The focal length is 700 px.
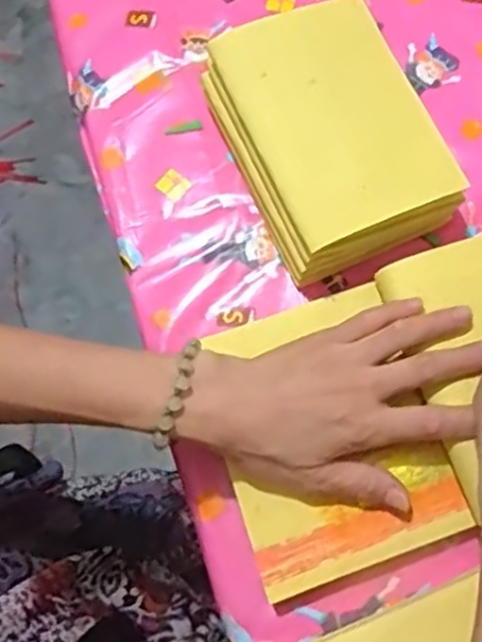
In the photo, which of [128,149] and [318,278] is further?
[128,149]

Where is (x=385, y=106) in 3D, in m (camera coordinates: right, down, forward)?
(0.093, -0.138, 0.436)

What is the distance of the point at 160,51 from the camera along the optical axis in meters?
0.529

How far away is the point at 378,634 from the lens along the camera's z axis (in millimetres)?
338

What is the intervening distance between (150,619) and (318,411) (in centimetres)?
28.4

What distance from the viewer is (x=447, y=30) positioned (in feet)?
1.671

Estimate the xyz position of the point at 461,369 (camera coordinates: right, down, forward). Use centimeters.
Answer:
(13.0, 2.8, 39.8)

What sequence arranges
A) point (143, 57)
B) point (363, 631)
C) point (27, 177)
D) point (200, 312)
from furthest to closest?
point (27, 177)
point (143, 57)
point (200, 312)
point (363, 631)

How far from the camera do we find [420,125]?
432 millimetres

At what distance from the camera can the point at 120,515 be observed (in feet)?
1.976

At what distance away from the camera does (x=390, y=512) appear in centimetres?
40.4

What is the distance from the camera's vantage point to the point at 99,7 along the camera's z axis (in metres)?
0.552

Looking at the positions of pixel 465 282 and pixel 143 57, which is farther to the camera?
pixel 143 57

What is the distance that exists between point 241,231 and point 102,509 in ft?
0.875

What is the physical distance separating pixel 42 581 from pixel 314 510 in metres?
0.202

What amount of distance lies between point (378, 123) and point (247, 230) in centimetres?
11.6

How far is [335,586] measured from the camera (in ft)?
1.359

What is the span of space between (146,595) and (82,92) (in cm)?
38.9

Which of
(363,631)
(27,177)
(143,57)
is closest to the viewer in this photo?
(363,631)

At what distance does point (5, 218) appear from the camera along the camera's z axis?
136.3 centimetres

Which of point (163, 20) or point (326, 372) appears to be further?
point (163, 20)

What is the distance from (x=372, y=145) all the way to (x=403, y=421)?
0.566 ft

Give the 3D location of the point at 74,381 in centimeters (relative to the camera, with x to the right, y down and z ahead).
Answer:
(-8.4, 3.1, 38.5)
